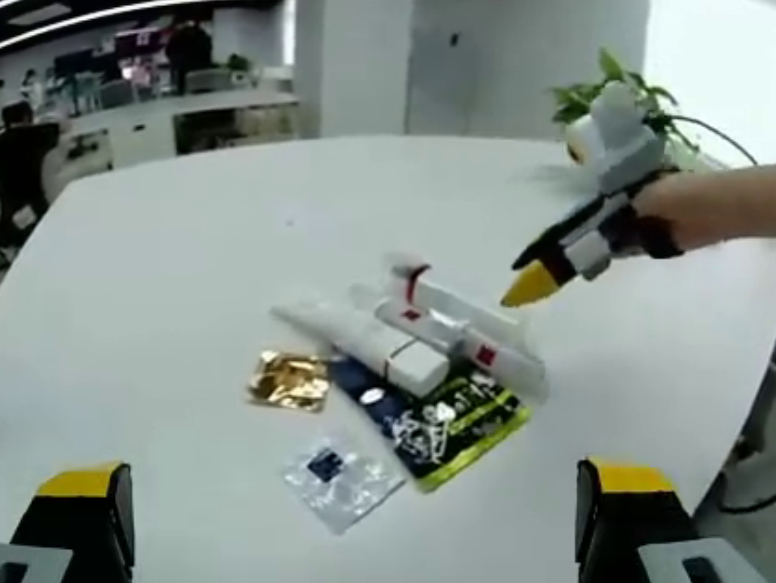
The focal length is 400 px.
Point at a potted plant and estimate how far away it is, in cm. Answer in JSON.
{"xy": [613, 69], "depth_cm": 73.2}
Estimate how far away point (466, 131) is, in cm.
294.9
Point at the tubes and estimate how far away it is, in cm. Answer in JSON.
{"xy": [432, 311], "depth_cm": 35.4}
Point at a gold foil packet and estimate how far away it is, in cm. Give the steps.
Position in the image: (289, 379)
Edge pixels: (253, 375), (329, 386)
Size in the image = √((329 − 253)² + (386 − 375)²) = 77 px
Actual size ≈ 6.5 cm
Distance = focal length × actual size / size in the image = 400 × 6.5 / 77 = 33.8 cm
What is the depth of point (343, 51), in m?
2.381
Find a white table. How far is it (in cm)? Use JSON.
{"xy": [159, 308], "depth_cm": 40.1}
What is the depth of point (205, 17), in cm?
416.3
